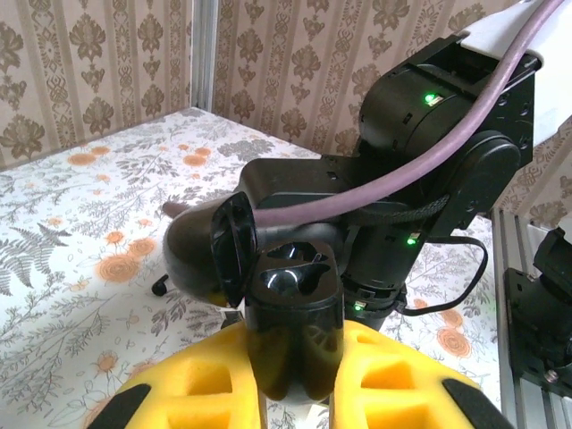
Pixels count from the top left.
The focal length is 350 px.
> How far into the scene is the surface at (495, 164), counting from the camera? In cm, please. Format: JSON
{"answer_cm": 16.2}
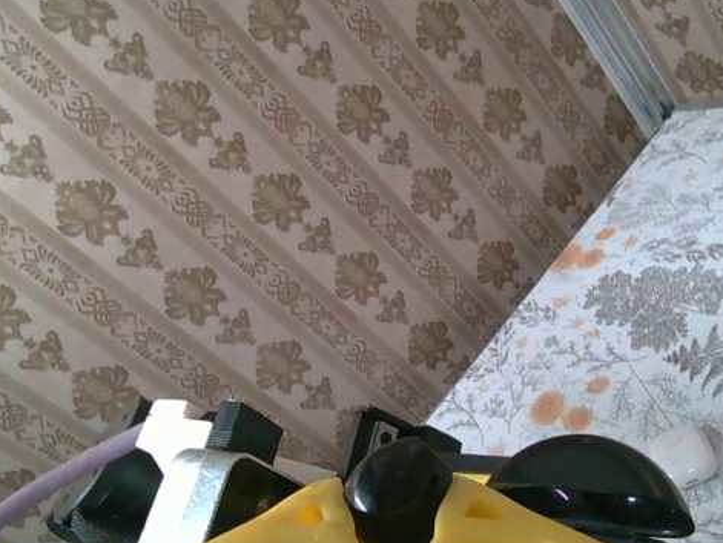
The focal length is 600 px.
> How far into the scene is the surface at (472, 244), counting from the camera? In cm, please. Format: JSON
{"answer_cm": 78.5}
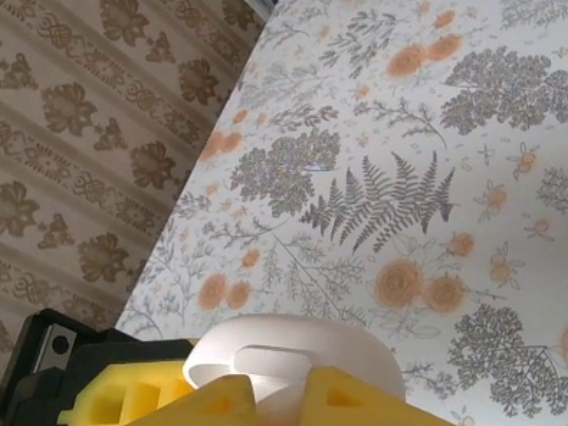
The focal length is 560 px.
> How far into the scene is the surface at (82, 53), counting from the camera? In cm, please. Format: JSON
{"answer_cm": 68.9}
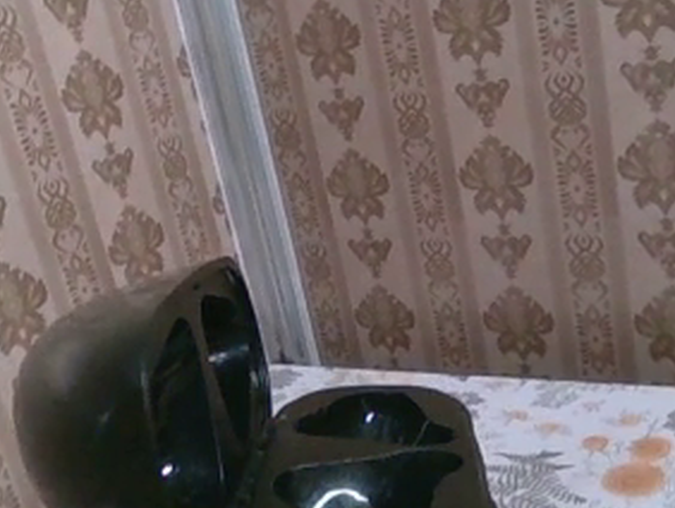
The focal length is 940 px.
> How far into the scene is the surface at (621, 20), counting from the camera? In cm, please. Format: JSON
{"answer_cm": 70.8}
